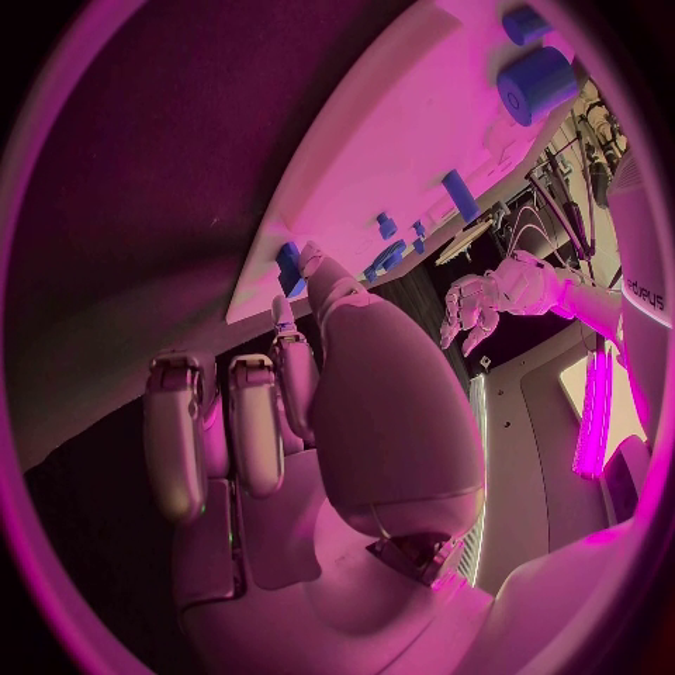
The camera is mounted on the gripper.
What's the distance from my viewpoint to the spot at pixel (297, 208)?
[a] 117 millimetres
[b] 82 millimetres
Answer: [b] 82 millimetres
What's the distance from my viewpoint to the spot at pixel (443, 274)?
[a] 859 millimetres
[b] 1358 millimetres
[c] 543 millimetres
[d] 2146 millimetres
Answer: [d] 2146 millimetres
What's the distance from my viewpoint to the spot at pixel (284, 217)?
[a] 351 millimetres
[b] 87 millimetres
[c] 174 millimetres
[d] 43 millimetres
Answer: [b] 87 millimetres
